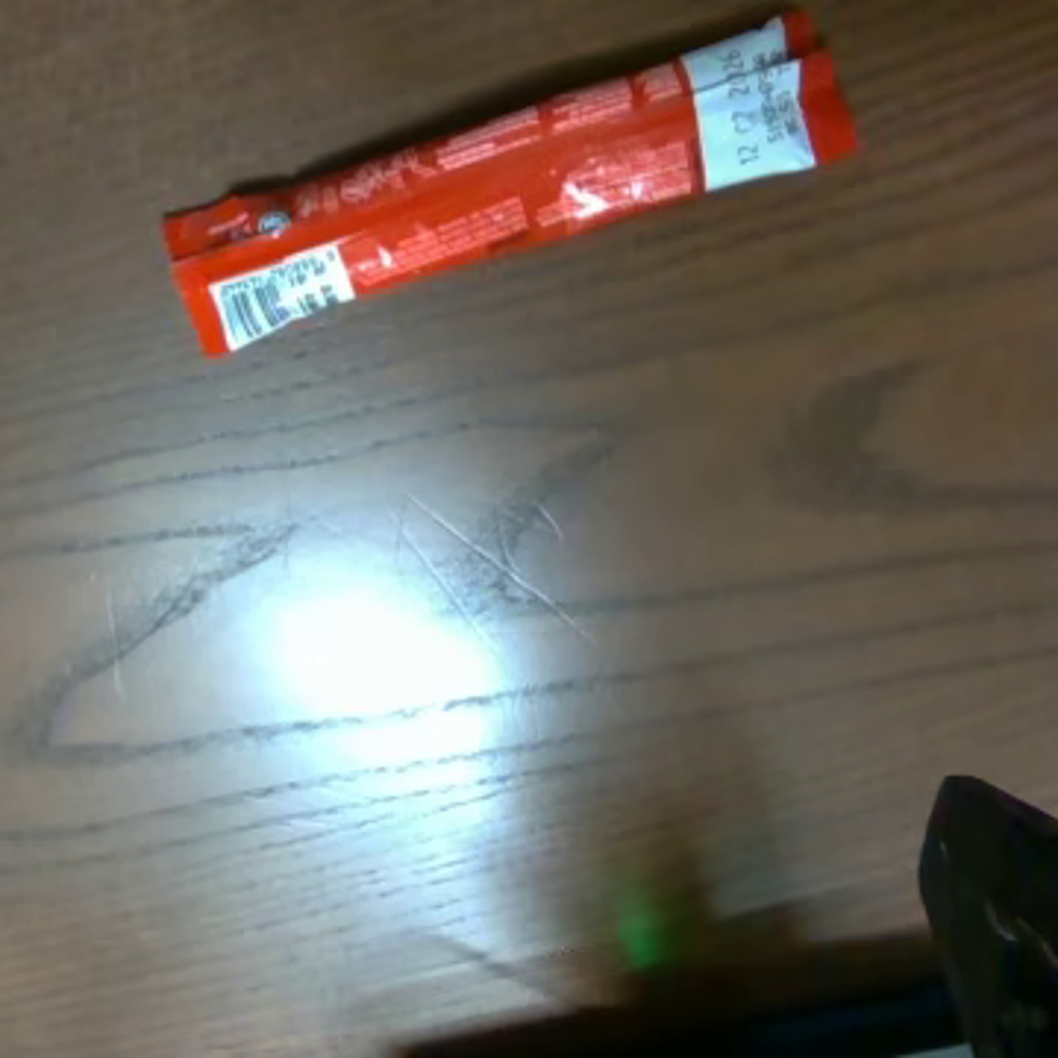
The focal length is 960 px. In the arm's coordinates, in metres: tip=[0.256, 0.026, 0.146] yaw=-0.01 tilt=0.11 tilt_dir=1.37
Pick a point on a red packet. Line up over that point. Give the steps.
Red packet: pixel (721, 119)
Where the gripper would land: (414, 465)
Gap right in the image ≈ 0.067 m
Gap up in the image ≈ 0.083 m
Image right, in the arm's axes = (cos(yaw), sin(yaw)) = (cos(-0.01), sin(-0.01)) = (1.000, -0.010)
Image up, in the arm's axes = (-sin(yaw), cos(yaw)) = (0.010, 1.000)
Move = gap right × image right + gap up × image up = 0.067 × (1.000, -0.010) + 0.083 × (0.010, 1.000) = (0.068, 0.082) m
New position = tip + move = (0.256, 0.026) + (0.068, 0.082) = (0.324, 0.108) m
Length of the move = √(0.068² + 0.082²) = 0.107 m
Lined up before moving (within 0.02 m)? 0.107 ≥ 0.02, so no
